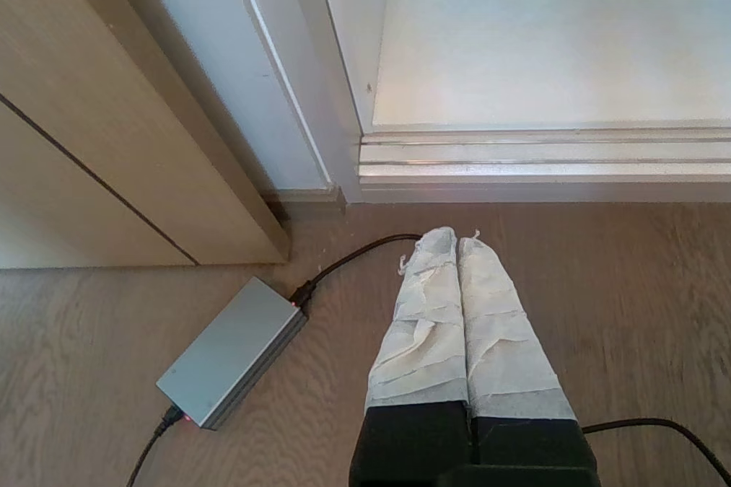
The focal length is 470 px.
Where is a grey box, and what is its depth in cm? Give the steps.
Location: (206, 383)
Edge pixels: (182, 409), (282, 297)
Size in pixels = √((282 − 182)² + (409 − 297)²) = 150 px
Real size ≈ 20.4 cm
Distance from the camera = focal length × real size / size in pixels = 470 × 20.4 / 150 = 63.9 cm
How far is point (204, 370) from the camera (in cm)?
66.9
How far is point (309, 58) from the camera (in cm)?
54.8
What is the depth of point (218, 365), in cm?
67.1
